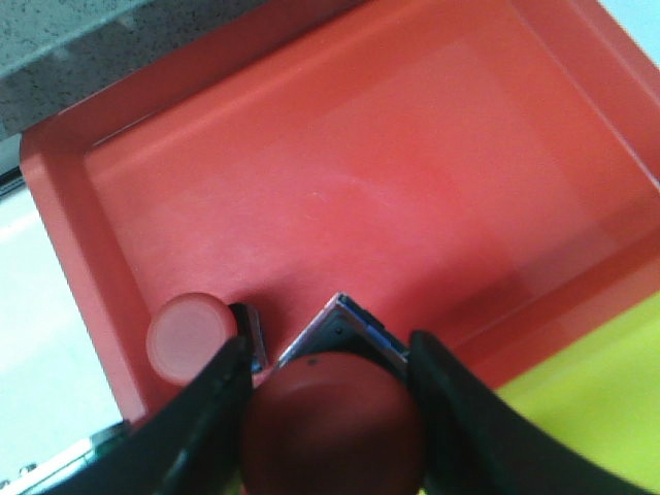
the point at (635, 22) depth value: 30.9 cm
measured depth of the point at (602, 137): 29.5 cm
the point at (64, 470) depth from viewpoint: 20.8 cm
estimated depth of the point at (111, 276): 28.8 cm
viewer distance to the point at (568, 249): 28.0 cm
the point at (446, 309) range from camera: 27.9 cm
camera-to-point at (605, 41) distance: 28.3 cm
